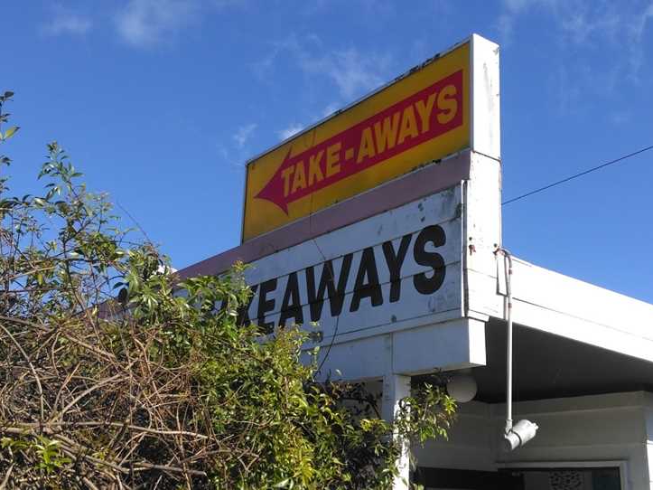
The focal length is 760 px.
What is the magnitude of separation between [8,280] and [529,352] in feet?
14.9

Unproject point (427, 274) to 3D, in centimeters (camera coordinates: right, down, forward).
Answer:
(77, 22, 577)

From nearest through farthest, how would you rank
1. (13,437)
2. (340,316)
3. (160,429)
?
(13,437)
(160,429)
(340,316)

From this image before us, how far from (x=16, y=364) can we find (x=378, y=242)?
2.98 meters

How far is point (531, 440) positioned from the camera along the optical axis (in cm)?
933

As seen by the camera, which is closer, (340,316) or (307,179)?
(340,316)

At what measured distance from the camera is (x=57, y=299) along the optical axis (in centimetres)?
510

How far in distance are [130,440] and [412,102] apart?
3.89m

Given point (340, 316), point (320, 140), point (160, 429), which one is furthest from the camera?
point (320, 140)

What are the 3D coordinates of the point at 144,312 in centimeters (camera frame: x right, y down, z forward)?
(-126, 47, 529)

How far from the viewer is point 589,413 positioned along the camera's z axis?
8962mm

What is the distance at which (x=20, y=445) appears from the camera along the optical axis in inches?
147

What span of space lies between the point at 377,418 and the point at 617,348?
7.29 ft

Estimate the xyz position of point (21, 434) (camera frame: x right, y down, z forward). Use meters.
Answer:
(-1.53, 0.95, 3.84)

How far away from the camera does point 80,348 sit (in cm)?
473

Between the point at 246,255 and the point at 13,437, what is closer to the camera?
the point at 13,437

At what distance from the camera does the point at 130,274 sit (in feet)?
16.5

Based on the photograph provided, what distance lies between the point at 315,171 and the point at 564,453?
4588mm

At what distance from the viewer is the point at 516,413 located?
9.87 m

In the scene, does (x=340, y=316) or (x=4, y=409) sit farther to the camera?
(x=340, y=316)

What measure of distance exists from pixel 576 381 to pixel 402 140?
3.61 meters

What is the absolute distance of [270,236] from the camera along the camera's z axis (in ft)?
26.0

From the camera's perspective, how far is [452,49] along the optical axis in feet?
21.1
